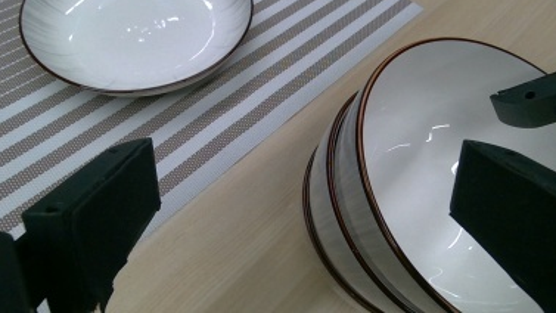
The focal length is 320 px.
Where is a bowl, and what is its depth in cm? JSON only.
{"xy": [136, 22], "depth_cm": 28.3}
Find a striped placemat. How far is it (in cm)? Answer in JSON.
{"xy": [40, 124], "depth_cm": 23.4}
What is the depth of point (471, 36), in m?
0.328
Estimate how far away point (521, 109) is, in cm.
11.5
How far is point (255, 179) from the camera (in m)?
0.230
